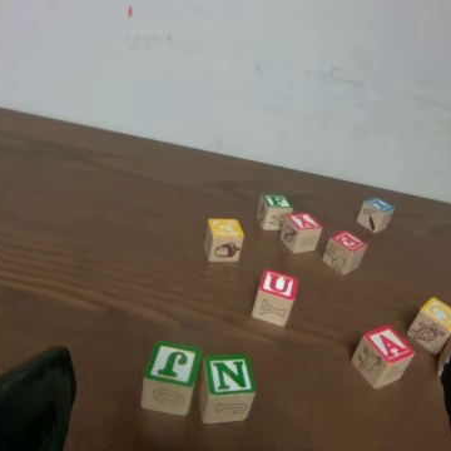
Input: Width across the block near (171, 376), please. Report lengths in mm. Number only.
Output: 30
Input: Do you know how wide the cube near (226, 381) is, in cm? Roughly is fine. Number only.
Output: 3
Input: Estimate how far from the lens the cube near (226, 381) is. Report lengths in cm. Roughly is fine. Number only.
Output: 25
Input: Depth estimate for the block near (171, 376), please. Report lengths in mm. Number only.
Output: 242
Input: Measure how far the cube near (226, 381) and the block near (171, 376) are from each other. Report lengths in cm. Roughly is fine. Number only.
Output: 3
